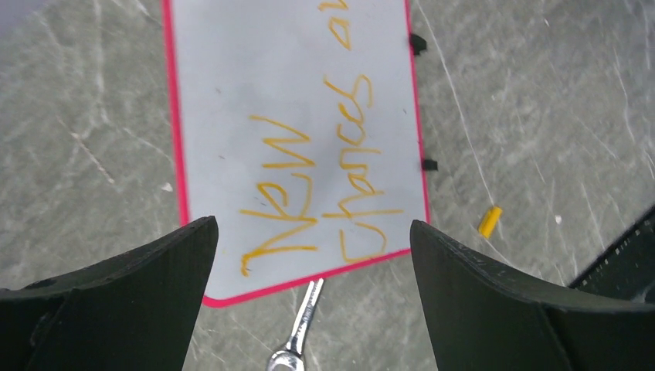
If the wrist turned the camera away from the yellow marker cap @ (492,216), would it be turning right or left?
left

In a list sorted by increasing x-coordinate, would an object exactly at the image centre come after or before the yellow marker cap @ (492,216)?
before

